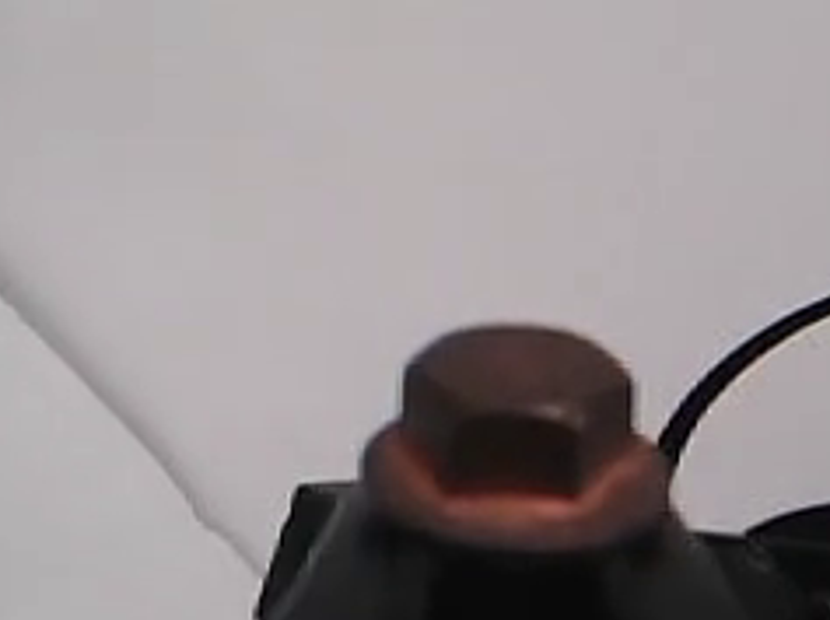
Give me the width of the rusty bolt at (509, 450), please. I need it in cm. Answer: Looks like 1.7 centimetres.
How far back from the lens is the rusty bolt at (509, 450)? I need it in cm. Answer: It's about 10.8 centimetres away.
